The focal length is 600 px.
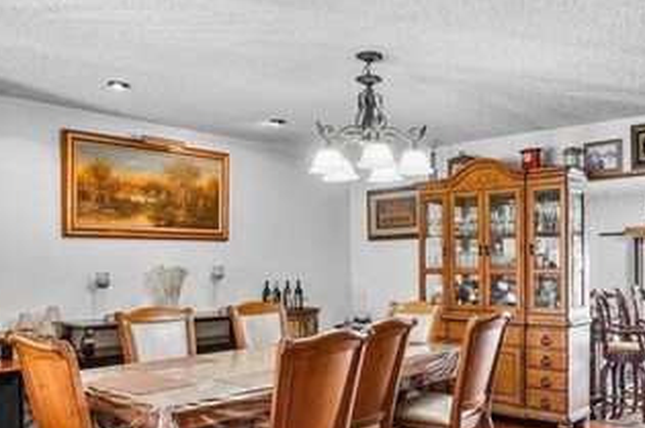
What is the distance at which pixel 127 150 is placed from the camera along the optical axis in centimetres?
502

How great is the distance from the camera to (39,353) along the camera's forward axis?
8.20 ft

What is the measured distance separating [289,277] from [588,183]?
2907 mm

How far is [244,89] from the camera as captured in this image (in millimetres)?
4075

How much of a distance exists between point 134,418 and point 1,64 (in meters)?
2.34

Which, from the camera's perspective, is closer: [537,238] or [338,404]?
[338,404]

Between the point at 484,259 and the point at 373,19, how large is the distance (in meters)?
2.59

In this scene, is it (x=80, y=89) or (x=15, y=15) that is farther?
(x=80, y=89)

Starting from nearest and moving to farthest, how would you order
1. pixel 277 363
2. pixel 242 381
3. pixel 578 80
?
pixel 277 363, pixel 242 381, pixel 578 80

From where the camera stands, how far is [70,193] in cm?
472

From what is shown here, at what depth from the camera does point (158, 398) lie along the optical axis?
2525mm

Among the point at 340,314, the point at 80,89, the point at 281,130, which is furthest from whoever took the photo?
the point at 340,314

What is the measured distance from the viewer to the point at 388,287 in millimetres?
6121

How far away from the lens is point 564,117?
4.51 meters

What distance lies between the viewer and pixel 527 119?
15.2ft

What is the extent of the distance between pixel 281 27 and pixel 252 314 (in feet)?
6.66

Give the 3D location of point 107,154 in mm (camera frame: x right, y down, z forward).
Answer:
(-1561, -423, 4920)

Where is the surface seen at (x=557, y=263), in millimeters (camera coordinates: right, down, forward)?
(1823, 375, 4394)

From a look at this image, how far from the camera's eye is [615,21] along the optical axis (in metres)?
2.69

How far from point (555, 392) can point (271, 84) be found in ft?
9.78

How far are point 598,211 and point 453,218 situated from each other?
10.9ft

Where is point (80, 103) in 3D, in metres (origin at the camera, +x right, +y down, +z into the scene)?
(-1.63, -0.75, 4.63)
